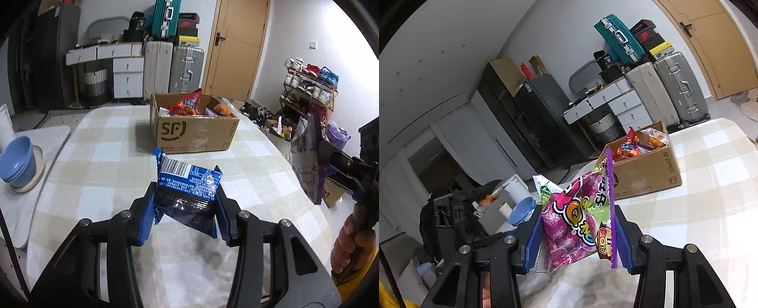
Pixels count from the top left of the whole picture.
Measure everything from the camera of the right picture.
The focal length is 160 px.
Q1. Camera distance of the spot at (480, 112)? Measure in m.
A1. about 3.27 m

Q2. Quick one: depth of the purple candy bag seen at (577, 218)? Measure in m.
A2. about 0.11 m

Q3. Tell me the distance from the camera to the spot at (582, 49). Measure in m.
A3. about 2.01 m

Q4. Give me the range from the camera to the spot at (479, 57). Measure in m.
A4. about 2.20 m

